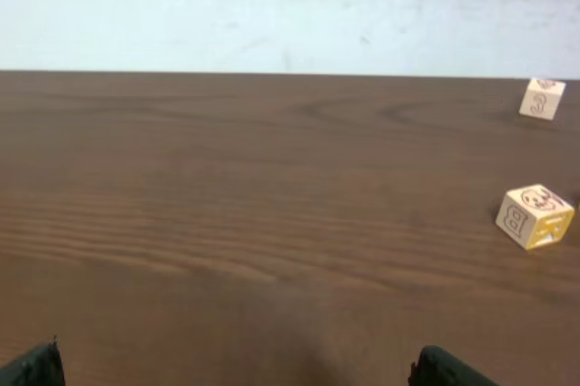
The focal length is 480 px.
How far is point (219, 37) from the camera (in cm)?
57.2
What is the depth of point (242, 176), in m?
0.411
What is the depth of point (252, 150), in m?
0.444
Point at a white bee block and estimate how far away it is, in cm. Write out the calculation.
Location: (544, 91)
Edges: (536, 117), (547, 81)
Size in pixels = sqrt((547 - 536)**2 + (117 - 81)**2) = 38 px
True size ~ 3.5 cm
Distance = focal length * true size / size in pixels = 480 * 3.5 / 38 = 44.2 cm
